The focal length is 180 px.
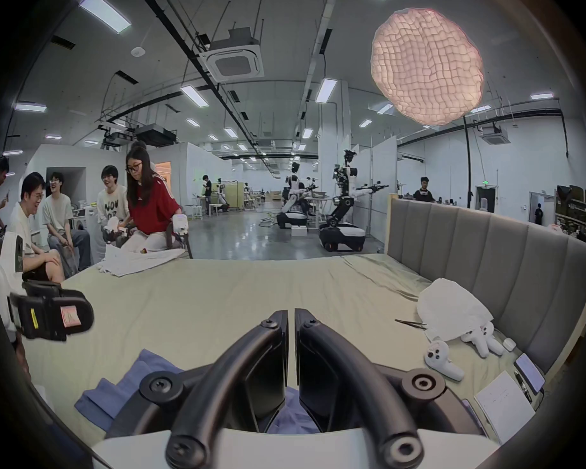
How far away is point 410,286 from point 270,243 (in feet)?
8.784

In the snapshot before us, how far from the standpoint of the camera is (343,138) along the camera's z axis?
5.450 m

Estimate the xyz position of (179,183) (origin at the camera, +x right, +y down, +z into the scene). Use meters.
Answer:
(-4.333, -1.920, 5.843)

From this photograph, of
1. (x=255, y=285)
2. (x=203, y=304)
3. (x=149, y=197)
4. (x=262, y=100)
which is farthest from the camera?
(x=262, y=100)

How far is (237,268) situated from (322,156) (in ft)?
18.823

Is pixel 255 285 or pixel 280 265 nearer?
pixel 255 285

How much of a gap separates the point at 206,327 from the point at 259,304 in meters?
0.201

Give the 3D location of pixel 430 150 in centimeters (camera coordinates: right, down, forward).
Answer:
(583.3, -353.3, 566.7)

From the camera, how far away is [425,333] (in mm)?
385

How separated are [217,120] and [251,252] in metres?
6.640

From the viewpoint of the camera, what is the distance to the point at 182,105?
491.1 cm

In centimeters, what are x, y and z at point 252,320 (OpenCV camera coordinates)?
(-12.3, 26.1, 50.6)

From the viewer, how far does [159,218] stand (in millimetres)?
1196

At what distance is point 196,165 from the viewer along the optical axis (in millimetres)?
6092

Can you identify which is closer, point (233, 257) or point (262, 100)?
point (233, 257)

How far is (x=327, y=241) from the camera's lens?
2.628 meters

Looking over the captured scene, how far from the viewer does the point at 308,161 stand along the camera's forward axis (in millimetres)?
7079

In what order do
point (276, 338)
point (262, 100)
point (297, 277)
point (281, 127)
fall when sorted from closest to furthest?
point (276, 338), point (297, 277), point (262, 100), point (281, 127)

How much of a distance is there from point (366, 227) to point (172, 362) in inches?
145.98

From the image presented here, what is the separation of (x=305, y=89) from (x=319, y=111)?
113.0cm

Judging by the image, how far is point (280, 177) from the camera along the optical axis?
7.268 m

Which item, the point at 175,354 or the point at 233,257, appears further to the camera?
the point at 233,257

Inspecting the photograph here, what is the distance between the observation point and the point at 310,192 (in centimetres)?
419.7
